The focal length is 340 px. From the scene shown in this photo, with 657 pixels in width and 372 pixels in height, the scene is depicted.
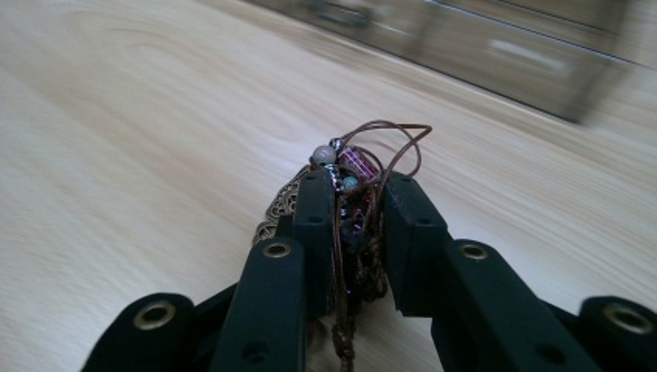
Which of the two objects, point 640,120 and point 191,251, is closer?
point 191,251

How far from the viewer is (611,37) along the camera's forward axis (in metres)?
0.166

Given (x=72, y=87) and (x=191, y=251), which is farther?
(x=72, y=87)

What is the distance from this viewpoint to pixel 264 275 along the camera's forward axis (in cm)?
6.0

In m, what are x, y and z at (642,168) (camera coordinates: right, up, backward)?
(0.119, 0.007, -0.126)

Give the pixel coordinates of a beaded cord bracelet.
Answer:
[355,192]

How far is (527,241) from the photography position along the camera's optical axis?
11.1cm

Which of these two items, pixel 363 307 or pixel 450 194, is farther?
pixel 450 194

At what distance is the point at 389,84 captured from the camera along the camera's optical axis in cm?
15.0

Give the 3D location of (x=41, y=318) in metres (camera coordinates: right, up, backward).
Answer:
(-0.086, -0.040, -0.100)

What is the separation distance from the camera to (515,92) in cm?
14.7

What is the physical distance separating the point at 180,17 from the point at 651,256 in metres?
0.226

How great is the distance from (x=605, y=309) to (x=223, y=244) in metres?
0.098

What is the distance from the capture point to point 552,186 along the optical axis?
0.402ft

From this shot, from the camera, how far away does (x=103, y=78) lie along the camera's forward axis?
0.155 m

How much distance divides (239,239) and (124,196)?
0.048 m

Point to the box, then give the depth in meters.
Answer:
(496,47), 0.163 meters

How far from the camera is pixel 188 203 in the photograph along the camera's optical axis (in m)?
0.120

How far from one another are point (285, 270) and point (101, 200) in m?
0.095
